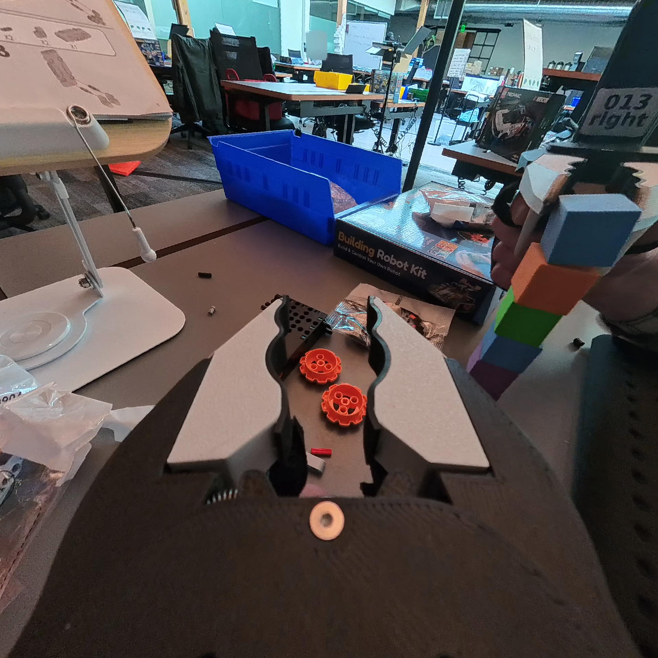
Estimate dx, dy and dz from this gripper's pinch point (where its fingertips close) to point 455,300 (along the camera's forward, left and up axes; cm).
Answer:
(18.6, -15.5, 2.0)

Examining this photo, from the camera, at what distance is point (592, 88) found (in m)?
1.79

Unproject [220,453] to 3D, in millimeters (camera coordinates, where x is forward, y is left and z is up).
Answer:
(64, 25, -29)

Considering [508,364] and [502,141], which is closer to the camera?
[508,364]

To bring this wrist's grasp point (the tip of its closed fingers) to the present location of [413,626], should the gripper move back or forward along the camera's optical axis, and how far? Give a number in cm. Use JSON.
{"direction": "back", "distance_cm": 11.3}

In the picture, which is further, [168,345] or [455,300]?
[455,300]

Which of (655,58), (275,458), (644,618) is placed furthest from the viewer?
(655,58)

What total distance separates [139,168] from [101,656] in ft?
12.02

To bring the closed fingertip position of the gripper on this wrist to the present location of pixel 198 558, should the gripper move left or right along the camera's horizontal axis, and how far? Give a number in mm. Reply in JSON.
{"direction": "left", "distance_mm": 21}

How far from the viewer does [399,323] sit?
4.36 inches

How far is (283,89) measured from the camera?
197.5 cm

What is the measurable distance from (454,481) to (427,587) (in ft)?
0.07

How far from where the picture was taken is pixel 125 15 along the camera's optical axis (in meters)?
3.08

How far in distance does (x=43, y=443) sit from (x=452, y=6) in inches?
66.44

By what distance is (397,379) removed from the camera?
0.08m

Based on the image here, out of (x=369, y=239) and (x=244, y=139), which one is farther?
(x=244, y=139)

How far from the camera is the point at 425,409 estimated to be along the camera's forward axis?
7.5 centimetres

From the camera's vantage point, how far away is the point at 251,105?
2302mm

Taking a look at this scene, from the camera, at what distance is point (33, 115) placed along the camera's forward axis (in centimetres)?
15.9

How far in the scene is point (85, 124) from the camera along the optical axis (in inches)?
6.94

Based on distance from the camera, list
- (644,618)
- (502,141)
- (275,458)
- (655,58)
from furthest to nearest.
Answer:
(502,141) > (655,58) > (644,618) > (275,458)

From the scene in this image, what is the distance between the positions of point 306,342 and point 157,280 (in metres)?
0.22

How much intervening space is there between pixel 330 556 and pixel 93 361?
11.51 inches

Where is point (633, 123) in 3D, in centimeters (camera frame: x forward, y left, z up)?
(20.3, -22.4, 15.1)

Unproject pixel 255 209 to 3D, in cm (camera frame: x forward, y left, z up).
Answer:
(51.2, 13.7, 22.2)

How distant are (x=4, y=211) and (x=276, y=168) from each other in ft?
3.83

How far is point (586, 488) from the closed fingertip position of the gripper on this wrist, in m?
0.23
